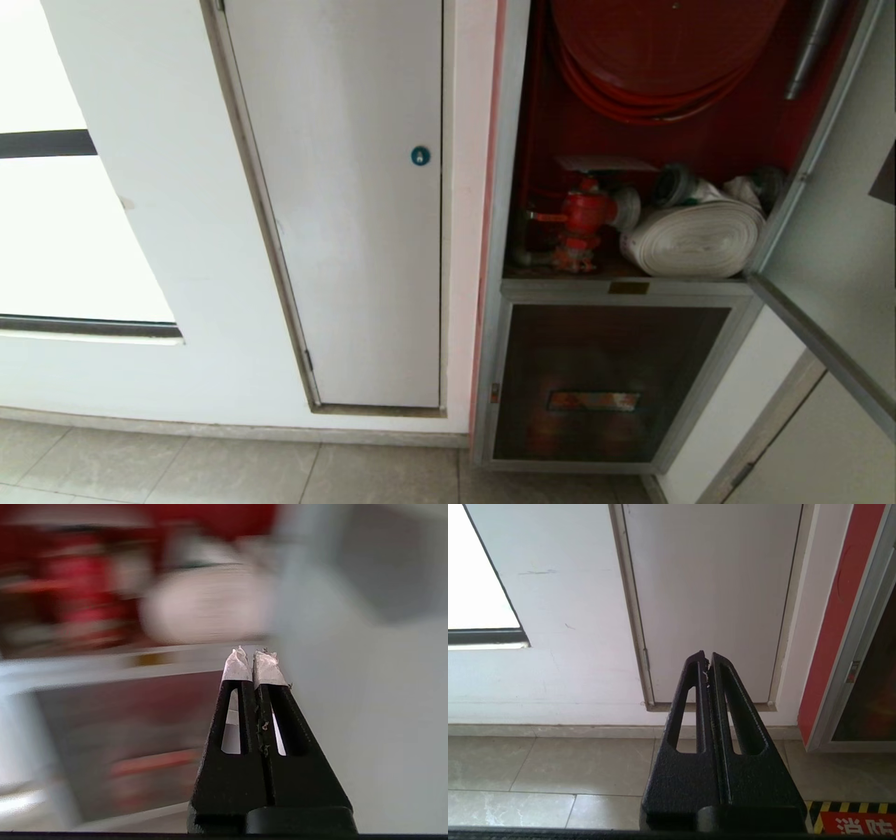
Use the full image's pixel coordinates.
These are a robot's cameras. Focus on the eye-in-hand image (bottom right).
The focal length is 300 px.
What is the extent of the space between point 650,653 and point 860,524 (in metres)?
0.775

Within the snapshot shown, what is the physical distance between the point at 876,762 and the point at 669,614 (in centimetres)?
106.5

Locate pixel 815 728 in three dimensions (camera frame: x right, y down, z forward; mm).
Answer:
(520, 205, 1072)

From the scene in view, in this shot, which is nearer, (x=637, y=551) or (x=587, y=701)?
(x=637, y=551)

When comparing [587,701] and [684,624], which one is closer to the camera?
[684,624]

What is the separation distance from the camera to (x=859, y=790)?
1.163 metres

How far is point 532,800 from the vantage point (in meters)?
1.290

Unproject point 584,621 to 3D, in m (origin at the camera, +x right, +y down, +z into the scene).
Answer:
(-0.311, -0.181, 1.093)

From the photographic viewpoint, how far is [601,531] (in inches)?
34.92

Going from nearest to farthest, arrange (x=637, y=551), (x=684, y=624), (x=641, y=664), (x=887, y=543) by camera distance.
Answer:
1. (x=887, y=543)
2. (x=637, y=551)
3. (x=684, y=624)
4. (x=641, y=664)

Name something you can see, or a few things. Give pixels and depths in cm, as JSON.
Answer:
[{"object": "floor sign", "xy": [890, 826], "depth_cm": 105.3}]

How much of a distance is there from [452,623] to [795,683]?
1.408m

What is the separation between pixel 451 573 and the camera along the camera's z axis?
1.109m

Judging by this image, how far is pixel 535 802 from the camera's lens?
1281 millimetres

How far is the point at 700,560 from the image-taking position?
944 millimetres

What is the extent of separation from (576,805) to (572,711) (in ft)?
1.352

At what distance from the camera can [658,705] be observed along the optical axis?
1.374 meters

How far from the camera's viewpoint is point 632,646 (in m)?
1.142
